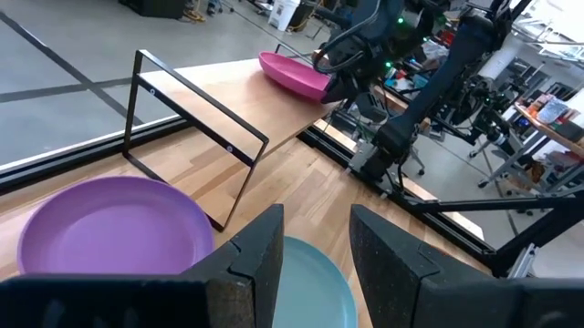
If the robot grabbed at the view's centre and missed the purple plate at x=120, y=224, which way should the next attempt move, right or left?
Left
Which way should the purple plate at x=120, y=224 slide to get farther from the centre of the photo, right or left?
Left
